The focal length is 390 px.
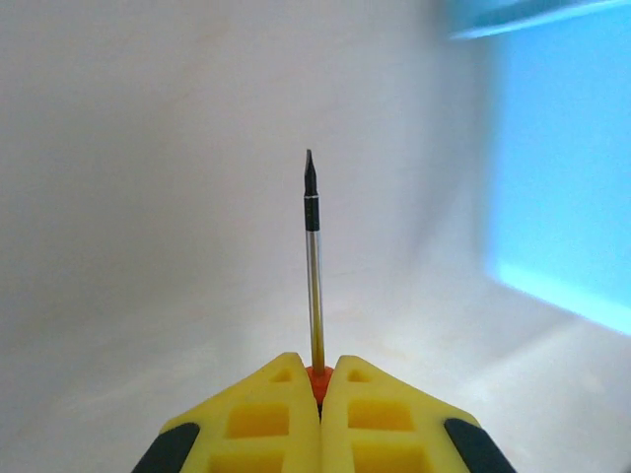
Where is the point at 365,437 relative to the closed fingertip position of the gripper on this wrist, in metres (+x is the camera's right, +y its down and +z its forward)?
(0.006, -0.004, -0.034)

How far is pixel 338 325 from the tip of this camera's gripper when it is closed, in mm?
51

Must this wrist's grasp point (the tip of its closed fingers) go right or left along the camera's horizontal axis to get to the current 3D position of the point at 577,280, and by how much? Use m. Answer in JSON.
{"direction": "right", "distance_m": 0.088}

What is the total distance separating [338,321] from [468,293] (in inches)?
2.75

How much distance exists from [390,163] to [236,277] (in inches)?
2.67

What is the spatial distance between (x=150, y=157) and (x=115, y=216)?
0.059ft

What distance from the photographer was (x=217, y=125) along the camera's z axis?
108 mm

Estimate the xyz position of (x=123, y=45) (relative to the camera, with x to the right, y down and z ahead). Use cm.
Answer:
(-4.7, -4.6, 9.4)

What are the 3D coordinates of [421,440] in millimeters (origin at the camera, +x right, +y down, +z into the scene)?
(16, 31, 58)

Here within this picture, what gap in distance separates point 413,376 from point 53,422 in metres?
0.133

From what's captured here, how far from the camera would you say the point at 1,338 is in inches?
3.72

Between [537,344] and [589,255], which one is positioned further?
[537,344]

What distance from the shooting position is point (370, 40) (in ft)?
0.411

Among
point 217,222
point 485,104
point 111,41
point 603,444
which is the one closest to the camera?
point 111,41

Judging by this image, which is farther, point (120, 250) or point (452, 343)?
point (452, 343)

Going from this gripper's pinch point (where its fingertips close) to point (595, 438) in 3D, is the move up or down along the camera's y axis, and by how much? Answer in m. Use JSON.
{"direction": "down", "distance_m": 0.115}

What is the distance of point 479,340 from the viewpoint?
0.619 ft

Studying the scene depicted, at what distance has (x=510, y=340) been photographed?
0.202 metres

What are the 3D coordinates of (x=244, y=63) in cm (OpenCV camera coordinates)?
(-2.0, -4.8, 10.8)

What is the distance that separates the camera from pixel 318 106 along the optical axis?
0.122 metres

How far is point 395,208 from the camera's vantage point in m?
0.145

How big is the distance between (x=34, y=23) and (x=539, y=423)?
0.988 feet

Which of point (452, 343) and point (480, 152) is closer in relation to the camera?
point (480, 152)

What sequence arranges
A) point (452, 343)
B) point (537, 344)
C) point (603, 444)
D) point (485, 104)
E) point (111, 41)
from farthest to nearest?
point (603, 444) > point (537, 344) > point (452, 343) > point (485, 104) > point (111, 41)

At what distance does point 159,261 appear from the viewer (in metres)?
0.109

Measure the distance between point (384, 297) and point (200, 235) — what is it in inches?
2.99

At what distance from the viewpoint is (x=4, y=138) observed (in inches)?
3.41
